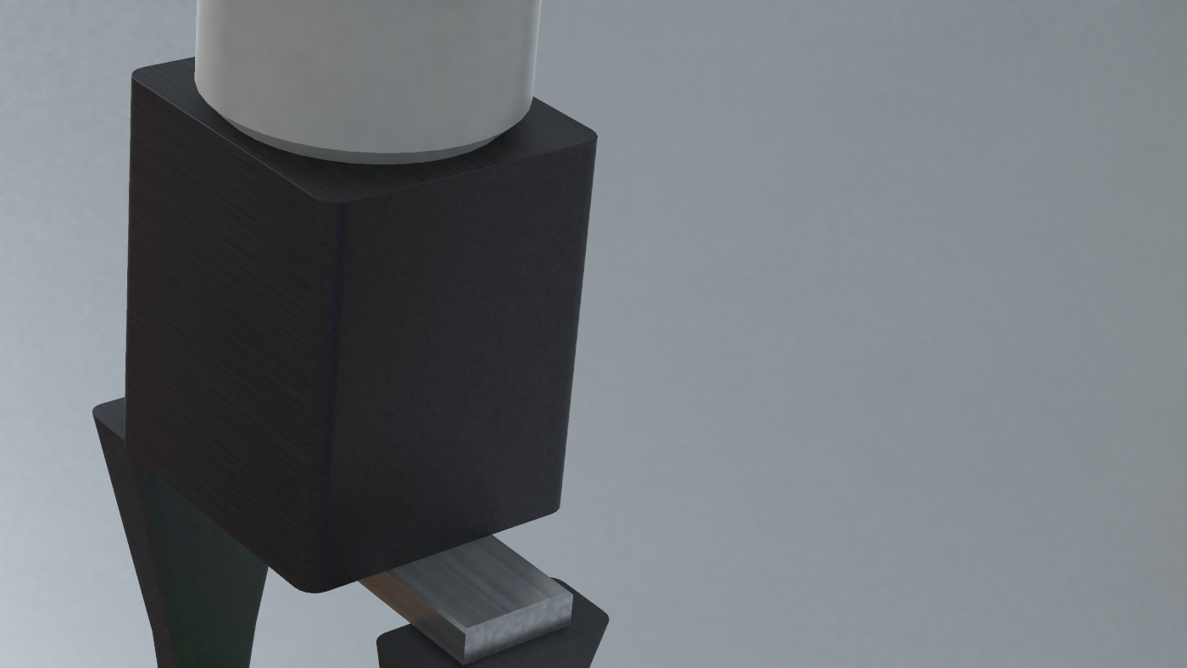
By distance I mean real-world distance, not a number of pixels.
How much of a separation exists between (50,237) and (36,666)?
0.223 m

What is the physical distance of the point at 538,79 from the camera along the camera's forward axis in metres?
1.017

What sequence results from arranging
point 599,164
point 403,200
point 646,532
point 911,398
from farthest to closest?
point 599,164, point 911,398, point 646,532, point 403,200

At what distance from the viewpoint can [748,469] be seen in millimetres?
812

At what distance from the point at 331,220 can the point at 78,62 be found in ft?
2.275

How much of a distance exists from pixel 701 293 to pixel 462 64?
52.6 centimetres

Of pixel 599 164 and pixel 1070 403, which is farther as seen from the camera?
pixel 599 164

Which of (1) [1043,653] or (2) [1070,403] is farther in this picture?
(2) [1070,403]

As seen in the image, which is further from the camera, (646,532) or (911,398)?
(911,398)

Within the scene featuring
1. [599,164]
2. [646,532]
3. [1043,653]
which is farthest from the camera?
[599,164]

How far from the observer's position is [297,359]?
0.377m

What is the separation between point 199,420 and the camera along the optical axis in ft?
1.316

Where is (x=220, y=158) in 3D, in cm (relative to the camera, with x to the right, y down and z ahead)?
(-5.0, -2.3, 38.0)

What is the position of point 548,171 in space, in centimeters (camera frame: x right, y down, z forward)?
(-0.6, -2.2, 38.6)

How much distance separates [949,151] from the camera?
96.6 cm

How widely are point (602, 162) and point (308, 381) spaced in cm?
59.3

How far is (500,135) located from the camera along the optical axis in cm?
38.8

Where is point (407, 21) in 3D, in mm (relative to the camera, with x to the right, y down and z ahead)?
(-24, -40, 364)

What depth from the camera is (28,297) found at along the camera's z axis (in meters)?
0.899

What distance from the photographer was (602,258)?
912mm

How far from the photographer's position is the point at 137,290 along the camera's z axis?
1.333ft

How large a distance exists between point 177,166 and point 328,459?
4.6 centimetres

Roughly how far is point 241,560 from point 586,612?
0.076 m
